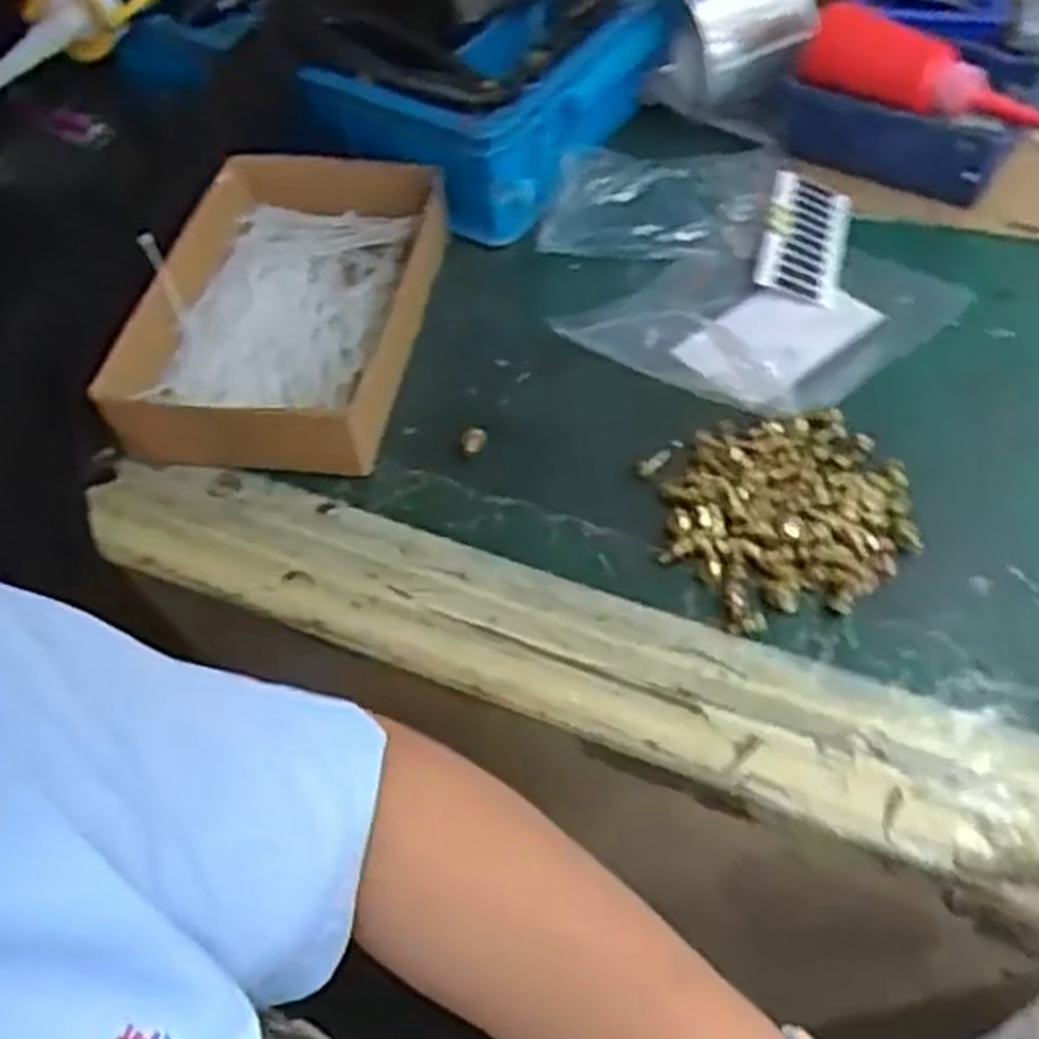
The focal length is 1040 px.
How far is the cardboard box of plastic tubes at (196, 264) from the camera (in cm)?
58.5
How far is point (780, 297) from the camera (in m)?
0.582
